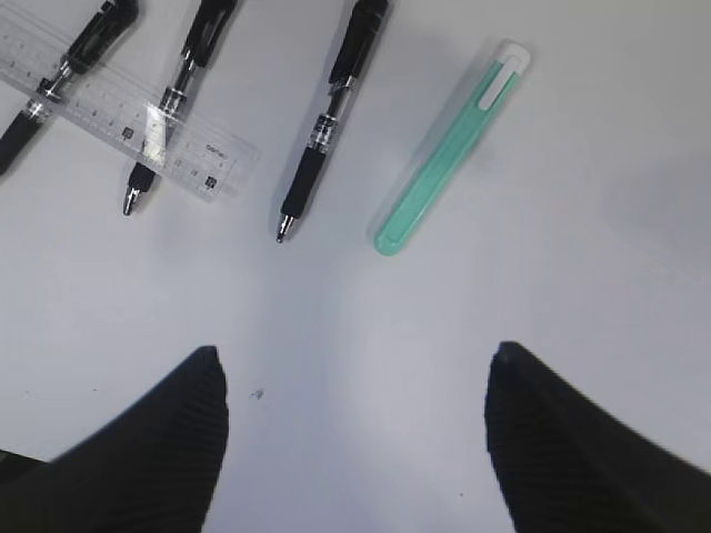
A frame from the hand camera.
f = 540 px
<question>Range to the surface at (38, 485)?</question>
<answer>2.7 inches.</answer>
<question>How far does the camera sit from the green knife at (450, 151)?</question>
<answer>11.3 inches.</answer>
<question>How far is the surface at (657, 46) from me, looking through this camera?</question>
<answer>11.3 inches.</answer>
